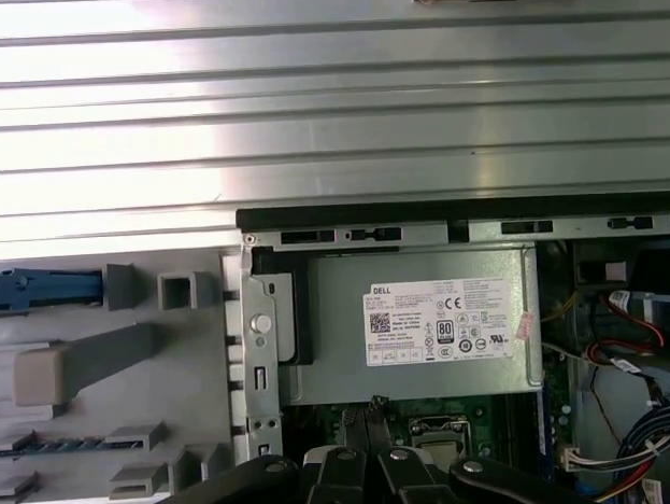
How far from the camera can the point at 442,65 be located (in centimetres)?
38.9

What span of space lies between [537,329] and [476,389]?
0.147 feet

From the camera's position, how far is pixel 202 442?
36.5 cm

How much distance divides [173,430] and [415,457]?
31.7 cm

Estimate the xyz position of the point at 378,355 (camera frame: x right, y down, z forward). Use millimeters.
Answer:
(22, 54, 221)

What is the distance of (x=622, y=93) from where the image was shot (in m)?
0.390

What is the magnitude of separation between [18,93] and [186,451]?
35.2 cm

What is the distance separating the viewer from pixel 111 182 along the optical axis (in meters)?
0.381

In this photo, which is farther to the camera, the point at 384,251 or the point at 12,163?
the point at 12,163

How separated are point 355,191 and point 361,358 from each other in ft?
0.644

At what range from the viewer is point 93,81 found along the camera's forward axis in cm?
38.5

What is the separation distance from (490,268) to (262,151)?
0.784 feet

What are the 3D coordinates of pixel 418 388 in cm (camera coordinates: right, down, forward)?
(4.4, 7.1, 22.0)

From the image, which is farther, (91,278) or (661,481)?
(661,481)

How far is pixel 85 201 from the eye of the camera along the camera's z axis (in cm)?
38.0

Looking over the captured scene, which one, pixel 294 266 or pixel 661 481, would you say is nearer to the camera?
pixel 294 266

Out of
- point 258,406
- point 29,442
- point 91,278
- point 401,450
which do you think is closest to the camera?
point 401,450

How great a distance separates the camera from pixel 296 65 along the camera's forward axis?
387 millimetres

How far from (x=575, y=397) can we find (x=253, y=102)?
38.4cm

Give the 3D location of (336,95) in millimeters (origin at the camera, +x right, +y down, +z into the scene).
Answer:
(1, -141, 387)

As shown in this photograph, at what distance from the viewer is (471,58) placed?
1.280ft

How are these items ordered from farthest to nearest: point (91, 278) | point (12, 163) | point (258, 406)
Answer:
point (12, 163)
point (91, 278)
point (258, 406)

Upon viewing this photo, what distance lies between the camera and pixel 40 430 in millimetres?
361
